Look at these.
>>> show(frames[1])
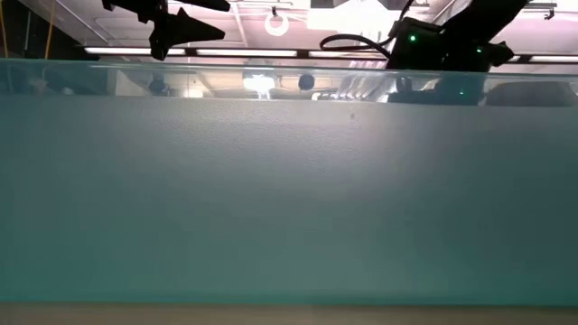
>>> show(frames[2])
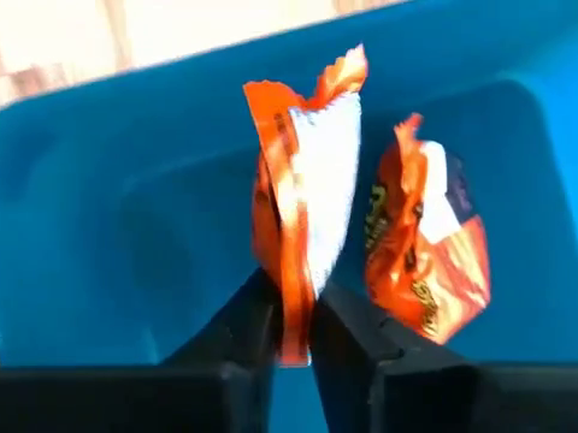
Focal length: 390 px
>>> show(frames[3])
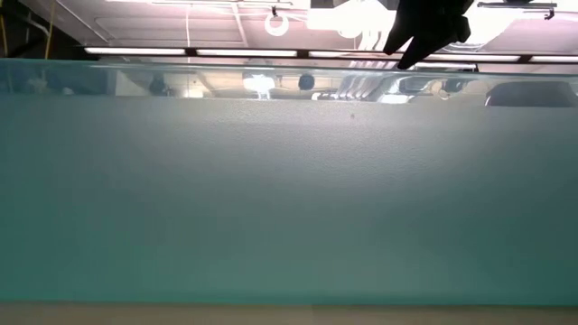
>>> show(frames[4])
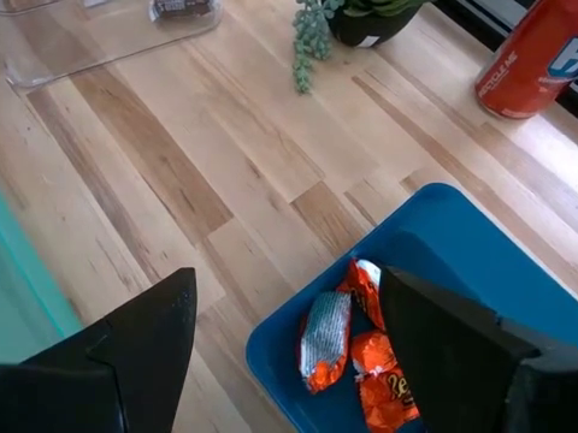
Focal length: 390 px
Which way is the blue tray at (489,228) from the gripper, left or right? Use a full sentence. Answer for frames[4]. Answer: To line up with the blue tray at (489,228), the gripper must shift right.
